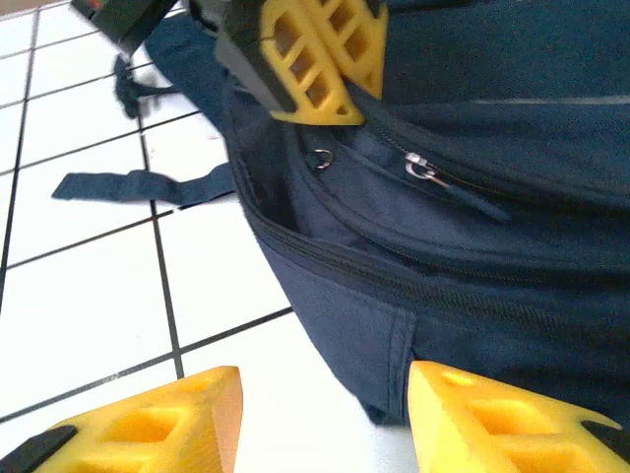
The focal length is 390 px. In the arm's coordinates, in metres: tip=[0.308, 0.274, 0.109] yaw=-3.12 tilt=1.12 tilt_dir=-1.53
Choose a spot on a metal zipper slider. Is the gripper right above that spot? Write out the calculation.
Metal zipper slider: pixel (465, 196)
Going straight down, the gripper lands at: (334, 452)
Error right in the picture ≈ 0.054 m
Error up in the picture ≈ 0.070 m
Picture right, in the arm's axes = (cos(yaw), sin(yaw)) = (cos(-3.12), sin(-3.12)) = (-1.000, -0.022)
Picture up, in the arm's axes = (-sin(yaw), cos(yaw)) = (0.022, -1.000)
Move = error right * picture right + error up * picture up = 0.054 * (-1.000, -0.022) + 0.070 * (0.022, -1.000) = (-0.052, -0.071) m
Target = tip + move = (0.308, 0.274) + (-0.052, -0.071) = (0.256, 0.203) m
Length of the move = sqrt((-0.052)^2 + (-0.071)^2) = 0.088 m
Lined up (within 0.02 m)? 0.088 >= 0.02, so no
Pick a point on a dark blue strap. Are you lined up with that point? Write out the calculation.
Dark blue strap: pixel (141, 184)
Going straight down, the gripper lands at: (334, 452)
Error right in the picture ≈ -0.128 m
Error up in the picture ≈ 0.169 m
Picture right, in the arm's axes = (cos(yaw), sin(yaw)) = (cos(-3.12), sin(-3.12)) = (-1.000, -0.022)
Picture up, in the arm's axes = (-sin(yaw), cos(yaw)) = (0.022, -1.000)
Move = error right * picture right + error up * picture up = -0.128 * (-1.000, -0.022) + 0.169 * (0.022, -1.000) = (0.132, -0.166) m
Target = tip + move = (0.308, 0.274) + (0.132, -0.166) = (0.440, 0.108) m
Length of the move = sqrt(0.132^2 + (-0.166)^2) = 0.212 m
Lined up (within 0.02 m)? 0.212 >= 0.02, so no
